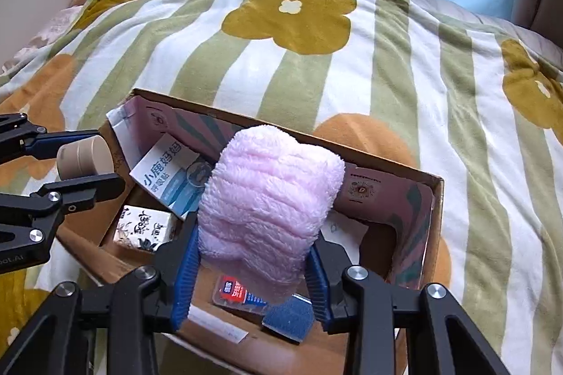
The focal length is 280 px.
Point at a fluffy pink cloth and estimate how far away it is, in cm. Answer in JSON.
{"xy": [271, 199], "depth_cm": 9.9}
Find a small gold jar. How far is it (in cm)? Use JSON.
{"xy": [85, 157], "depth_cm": 14.5}
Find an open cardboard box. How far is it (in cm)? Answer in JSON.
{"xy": [434, 204], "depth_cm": 16.4}
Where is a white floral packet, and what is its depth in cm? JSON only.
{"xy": [148, 228], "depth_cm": 26.3}
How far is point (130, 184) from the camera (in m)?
0.305
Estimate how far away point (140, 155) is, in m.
0.309
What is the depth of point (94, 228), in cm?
26.3
